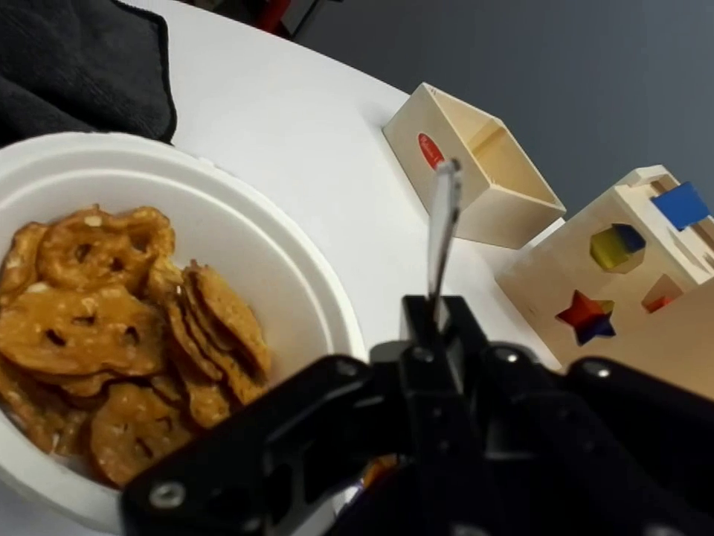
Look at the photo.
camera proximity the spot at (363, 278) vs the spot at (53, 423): spot at (53, 423)
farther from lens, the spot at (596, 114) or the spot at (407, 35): spot at (407, 35)
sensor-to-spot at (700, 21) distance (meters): 1.23
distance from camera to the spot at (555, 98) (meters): 1.46
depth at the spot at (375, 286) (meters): 0.37
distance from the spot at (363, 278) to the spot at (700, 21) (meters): 1.26
